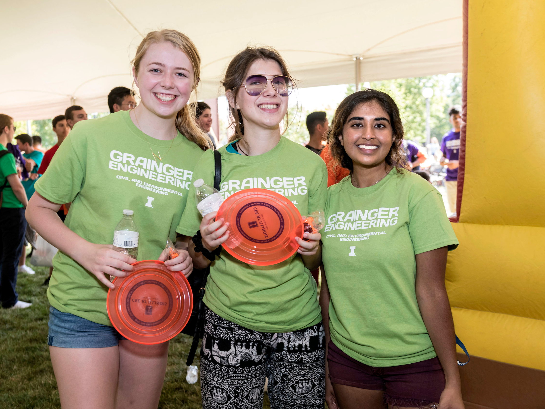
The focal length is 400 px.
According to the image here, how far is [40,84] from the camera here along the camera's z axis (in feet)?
30.7

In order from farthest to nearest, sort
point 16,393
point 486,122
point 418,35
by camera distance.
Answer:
point 418,35, point 16,393, point 486,122

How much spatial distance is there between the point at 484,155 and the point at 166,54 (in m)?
1.63

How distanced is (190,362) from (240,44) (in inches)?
250

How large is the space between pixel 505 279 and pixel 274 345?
3.86ft

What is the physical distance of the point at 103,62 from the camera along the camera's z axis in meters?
8.09

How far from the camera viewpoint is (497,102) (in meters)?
1.95

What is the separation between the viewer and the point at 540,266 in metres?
1.86

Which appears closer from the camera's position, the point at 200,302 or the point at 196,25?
the point at 200,302

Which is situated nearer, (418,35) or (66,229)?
(66,229)

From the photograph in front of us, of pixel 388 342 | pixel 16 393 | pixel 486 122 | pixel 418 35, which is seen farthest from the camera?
pixel 418 35

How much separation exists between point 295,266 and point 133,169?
84 cm

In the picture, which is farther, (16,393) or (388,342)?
(16,393)

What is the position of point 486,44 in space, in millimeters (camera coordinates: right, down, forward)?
(1059, -789, 1977)

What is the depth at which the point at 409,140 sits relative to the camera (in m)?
7.21

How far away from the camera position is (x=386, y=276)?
1704mm

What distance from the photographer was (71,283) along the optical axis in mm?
1754

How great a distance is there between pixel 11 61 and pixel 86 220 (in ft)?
27.5

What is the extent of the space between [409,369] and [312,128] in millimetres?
4227

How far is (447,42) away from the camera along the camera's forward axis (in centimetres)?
657

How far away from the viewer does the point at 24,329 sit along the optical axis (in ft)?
16.3

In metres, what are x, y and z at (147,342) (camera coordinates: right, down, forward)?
(-0.52, 0.58, 1.69)

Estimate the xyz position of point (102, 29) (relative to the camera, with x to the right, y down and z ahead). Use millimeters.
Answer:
(-2919, -3001, 6913)
